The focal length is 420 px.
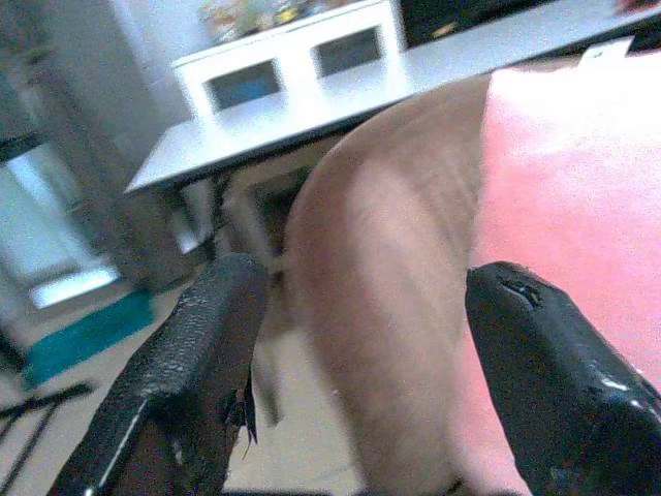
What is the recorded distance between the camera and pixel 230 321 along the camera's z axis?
2.86 inches

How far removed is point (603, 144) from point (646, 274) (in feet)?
0.332

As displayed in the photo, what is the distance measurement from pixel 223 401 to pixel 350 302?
379mm

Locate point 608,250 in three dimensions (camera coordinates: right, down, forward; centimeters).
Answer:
(18.9, 0.1, 29.1)

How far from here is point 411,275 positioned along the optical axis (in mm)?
522

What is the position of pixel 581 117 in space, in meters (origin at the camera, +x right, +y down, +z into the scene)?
(0.192, -0.102, 0.326)

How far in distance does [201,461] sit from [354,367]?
36.1 centimetres

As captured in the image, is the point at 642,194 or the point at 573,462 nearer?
the point at 573,462

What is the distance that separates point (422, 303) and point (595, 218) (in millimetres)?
240

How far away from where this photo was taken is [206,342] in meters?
0.066

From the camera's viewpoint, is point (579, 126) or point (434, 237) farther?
point (434, 237)

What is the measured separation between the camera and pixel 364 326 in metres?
0.431

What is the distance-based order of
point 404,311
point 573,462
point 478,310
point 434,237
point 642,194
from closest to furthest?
point 573,462 < point 478,310 < point 642,194 < point 404,311 < point 434,237

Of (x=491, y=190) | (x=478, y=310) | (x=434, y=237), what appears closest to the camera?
(x=478, y=310)

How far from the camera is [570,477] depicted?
64 millimetres

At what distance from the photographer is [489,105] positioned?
0.373m

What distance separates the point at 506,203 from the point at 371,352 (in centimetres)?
19.1

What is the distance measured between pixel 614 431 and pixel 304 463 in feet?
3.189

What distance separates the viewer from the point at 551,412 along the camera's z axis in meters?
0.068

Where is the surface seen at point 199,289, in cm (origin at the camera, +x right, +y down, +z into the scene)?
(-2.5, 0.8, 7.8)

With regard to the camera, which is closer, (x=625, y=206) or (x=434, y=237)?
(x=625, y=206)

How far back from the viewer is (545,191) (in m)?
0.326

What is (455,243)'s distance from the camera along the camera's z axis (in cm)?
62.2
